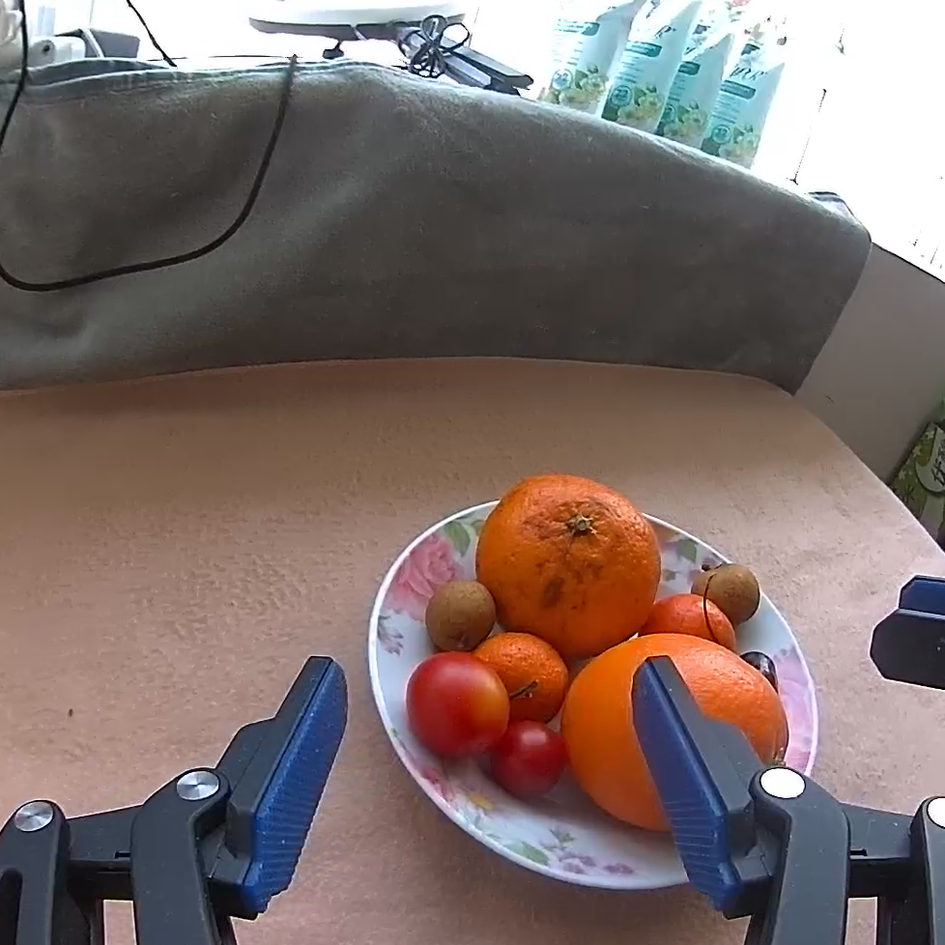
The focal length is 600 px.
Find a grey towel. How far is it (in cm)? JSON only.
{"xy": [423, 218], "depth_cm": 30.0}
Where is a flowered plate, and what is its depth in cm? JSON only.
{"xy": [562, 838], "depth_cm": 16.3}
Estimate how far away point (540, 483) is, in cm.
22.9
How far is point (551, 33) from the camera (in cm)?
43.5
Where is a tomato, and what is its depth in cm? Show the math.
Location: (455, 699)
Edges: (406, 709), (508, 699)
Apparent size = sqrt((508 - 406)^2 + (709 - 699)^2) = 102 px
Real size ≈ 3.1 cm
Depth = focal length * real size / apparent size = 600 * 3.1 / 102 = 18.2 cm
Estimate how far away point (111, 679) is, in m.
0.188
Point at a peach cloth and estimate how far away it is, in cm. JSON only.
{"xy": [5, 598], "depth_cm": 19.4}
